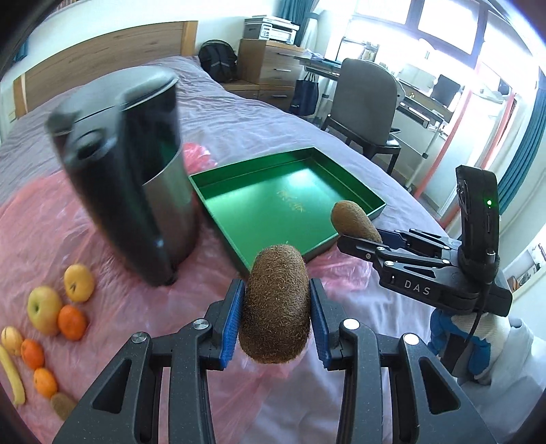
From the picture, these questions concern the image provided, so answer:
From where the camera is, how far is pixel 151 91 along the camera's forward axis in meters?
0.104

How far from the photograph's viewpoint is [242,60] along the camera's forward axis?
1404 millimetres

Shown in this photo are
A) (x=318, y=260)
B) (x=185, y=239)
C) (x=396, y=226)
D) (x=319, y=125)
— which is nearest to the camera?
(x=185, y=239)

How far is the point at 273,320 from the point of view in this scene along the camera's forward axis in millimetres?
90

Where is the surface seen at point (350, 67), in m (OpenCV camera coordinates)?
(0.420, -0.888, 0.824)

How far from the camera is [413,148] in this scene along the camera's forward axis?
4.209 feet

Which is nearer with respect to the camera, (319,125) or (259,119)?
(259,119)

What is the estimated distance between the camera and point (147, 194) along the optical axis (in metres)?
0.157

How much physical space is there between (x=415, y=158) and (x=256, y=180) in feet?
5.105

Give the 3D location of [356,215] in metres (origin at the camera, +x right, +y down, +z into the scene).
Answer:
(0.081, -0.015, 0.195)

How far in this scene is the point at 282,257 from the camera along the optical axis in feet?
0.373

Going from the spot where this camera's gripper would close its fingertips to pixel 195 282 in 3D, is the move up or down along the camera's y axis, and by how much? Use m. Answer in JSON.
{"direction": "down", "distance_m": 0.029}

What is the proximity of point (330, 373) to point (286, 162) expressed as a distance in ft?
1.330

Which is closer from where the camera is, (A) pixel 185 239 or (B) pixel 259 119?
(A) pixel 185 239

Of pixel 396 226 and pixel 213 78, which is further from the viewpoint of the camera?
pixel 213 78

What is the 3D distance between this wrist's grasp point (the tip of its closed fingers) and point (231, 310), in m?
0.047

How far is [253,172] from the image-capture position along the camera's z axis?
408mm

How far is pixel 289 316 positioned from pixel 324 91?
2.097m

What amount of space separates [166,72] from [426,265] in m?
0.271

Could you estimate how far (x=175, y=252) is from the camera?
0.247 meters

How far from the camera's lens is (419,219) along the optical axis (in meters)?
0.403

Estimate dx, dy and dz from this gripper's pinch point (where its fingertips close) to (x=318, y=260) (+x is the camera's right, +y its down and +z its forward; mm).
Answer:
(63, 7, 157)

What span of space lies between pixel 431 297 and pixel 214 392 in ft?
0.702

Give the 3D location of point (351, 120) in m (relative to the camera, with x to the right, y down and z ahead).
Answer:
(0.452, -0.642, 1.042)

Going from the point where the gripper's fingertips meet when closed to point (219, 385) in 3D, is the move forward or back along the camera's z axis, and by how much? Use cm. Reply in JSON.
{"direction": "forward", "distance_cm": 3.7}

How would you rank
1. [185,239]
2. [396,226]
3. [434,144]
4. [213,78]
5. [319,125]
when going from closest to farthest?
[185,239], [396,226], [434,144], [213,78], [319,125]

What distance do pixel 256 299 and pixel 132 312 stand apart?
200mm
